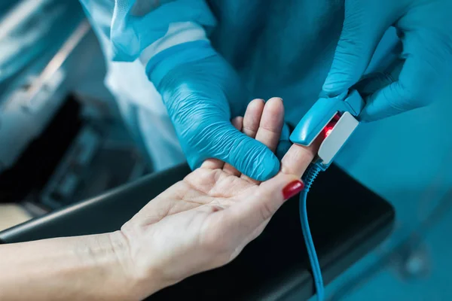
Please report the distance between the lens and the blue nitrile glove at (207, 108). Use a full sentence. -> The blue nitrile glove at (207, 108) sits 13.8 inches from the camera.
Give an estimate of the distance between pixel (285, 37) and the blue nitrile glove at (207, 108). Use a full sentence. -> The estimated distance from the blue nitrile glove at (207, 108) to pixel (285, 37) is 3.1 inches.
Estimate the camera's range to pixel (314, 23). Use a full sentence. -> The camera depth at pixel (314, 23) is 13.2 inches.
